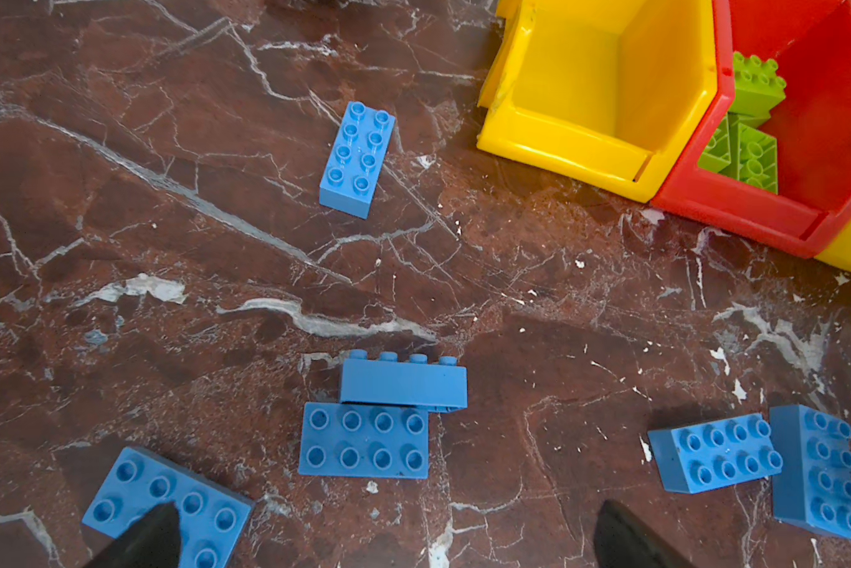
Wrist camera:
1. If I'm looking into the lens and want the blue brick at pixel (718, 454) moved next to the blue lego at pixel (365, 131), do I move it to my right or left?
right
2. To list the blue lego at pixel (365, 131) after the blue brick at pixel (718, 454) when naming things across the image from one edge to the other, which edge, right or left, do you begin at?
right
